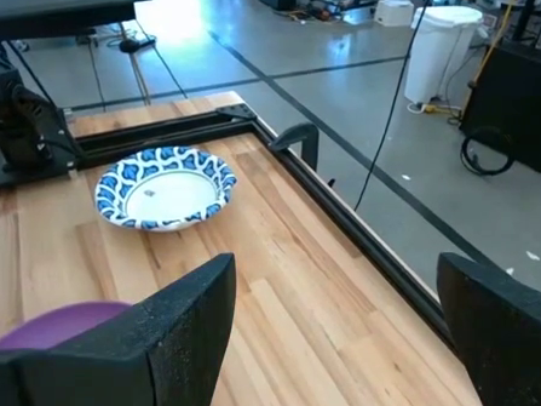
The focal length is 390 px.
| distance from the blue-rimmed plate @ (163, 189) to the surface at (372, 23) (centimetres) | 424.6 |
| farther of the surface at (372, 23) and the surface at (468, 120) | surface at (372, 23) |
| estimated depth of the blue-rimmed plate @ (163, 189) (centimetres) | 60.7 |
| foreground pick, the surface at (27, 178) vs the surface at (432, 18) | surface at (27, 178) |
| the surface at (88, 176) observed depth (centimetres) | 63.4 |
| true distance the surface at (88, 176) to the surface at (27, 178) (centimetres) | 8.0 |
